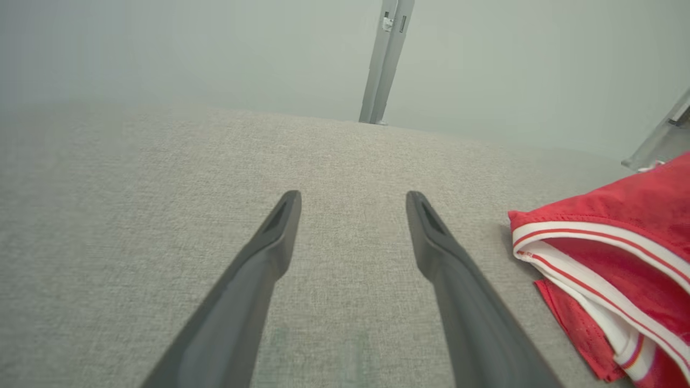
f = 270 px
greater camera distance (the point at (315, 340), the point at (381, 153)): the point at (381, 153)
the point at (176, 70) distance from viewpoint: 0.567 m
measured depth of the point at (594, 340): 0.167 m
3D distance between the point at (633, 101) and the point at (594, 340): 0.942 m
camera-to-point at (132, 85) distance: 0.574 m
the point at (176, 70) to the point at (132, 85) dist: 0.111 m
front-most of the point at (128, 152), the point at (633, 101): the point at (128, 152)
